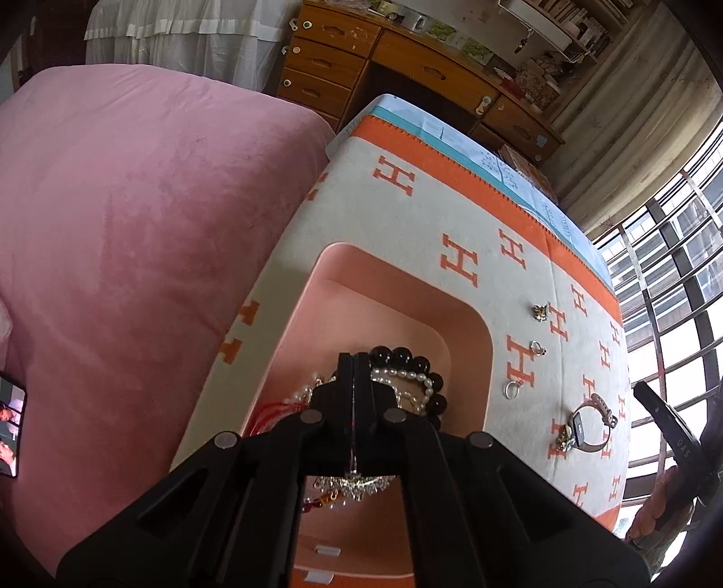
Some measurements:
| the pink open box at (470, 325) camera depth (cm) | 18.2 |
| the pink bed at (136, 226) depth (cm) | 28.5 |
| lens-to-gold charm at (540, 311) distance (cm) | 26.7 |
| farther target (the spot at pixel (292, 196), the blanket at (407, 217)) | spot at pixel (292, 196) |
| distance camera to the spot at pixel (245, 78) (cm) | 89.1 |
